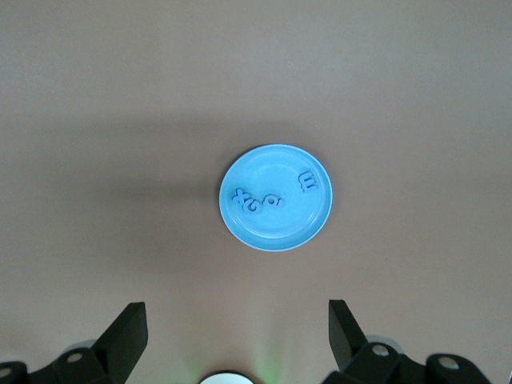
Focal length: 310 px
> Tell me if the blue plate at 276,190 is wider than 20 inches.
no
